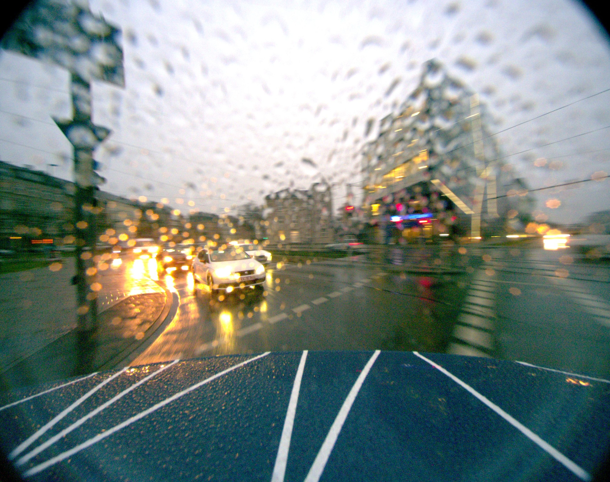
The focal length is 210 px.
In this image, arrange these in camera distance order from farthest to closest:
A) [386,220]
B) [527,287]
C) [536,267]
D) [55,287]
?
[386,220], [536,267], [55,287], [527,287]

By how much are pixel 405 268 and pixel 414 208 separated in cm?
4077

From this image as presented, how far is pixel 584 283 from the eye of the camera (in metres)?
6.38

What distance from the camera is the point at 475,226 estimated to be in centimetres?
3774

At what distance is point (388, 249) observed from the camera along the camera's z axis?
25985mm

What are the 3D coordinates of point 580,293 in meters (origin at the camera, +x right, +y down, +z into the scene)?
(6.91, 1.27, 5.39)

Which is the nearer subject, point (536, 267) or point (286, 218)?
point (536, 267)

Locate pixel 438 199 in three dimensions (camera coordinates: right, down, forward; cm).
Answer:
(2223, -744, 3611)

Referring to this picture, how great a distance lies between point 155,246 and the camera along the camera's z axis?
1112 inches

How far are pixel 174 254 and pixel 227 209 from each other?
18643 mm

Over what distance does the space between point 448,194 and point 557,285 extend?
1009 inches

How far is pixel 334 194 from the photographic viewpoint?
55115 mm

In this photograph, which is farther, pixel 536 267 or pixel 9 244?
pixel 9 244

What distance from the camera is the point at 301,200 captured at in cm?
5619

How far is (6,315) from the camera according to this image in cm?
519

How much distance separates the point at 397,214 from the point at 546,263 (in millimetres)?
32576

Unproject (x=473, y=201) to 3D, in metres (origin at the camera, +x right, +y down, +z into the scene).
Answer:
(28.28, -7.11, 36.20)

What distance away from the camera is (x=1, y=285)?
893 cm

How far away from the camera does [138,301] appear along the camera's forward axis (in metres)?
6.50

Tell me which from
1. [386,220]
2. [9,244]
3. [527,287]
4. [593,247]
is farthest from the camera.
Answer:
[9,244]

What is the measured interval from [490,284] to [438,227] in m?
36.6

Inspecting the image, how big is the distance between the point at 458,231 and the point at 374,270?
91.7ft

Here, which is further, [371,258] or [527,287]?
[371,258]
